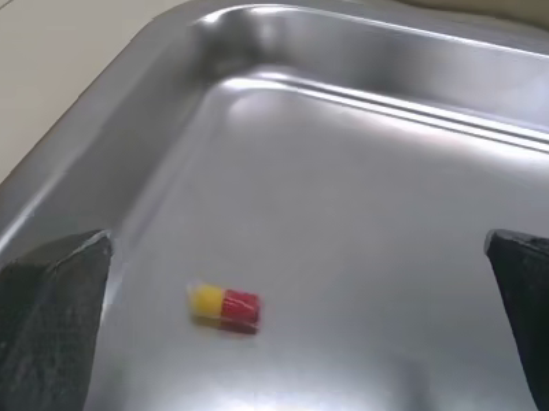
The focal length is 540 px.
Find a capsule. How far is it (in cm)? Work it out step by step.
Pixel: (225, 303)
Endpoints: (189, 301), (259, 315)
Apparent size = sqrt((259 - 189)^2 + (315 - 301)^2) = 71 px
True size ≈ 1.7 cm
Depth = focal length * true size / apparent size = 540 * 1.7 / 71 = 12.9 cm
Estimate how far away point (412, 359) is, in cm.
12.5
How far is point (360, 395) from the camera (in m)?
0.12
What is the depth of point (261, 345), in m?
0.13
